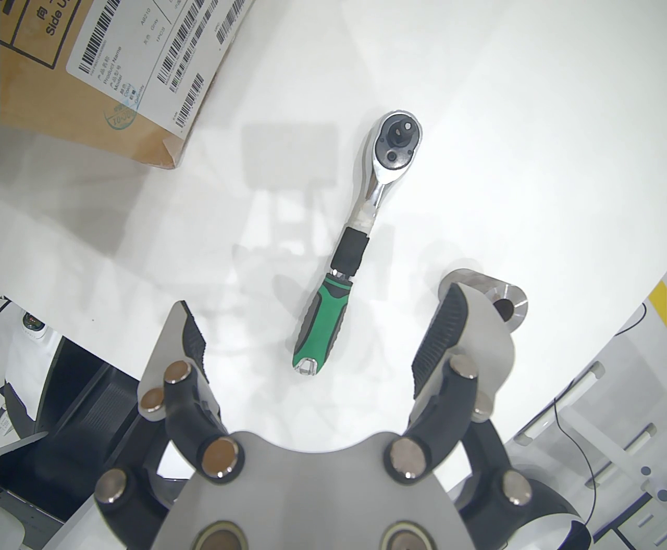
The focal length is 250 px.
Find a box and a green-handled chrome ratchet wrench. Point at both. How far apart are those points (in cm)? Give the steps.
Box: pixel (119, 77), depth ~ 9.8 cm
Green-handled chrome ratchet wrench: pixel (392, 149), depth ~ 16.2 cm
Offset across the image ~ 13.2 cm
Depth offset = 16.2 - 9.8 = 6.4 cm
Total distance = sqrt(offset across the image**2 + depth offset**2) = sqrt(13.2**2 + 6.4**2) = 14.7 cm
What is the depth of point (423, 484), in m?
0.053
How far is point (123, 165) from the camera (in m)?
0.178
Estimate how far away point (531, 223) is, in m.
0.198
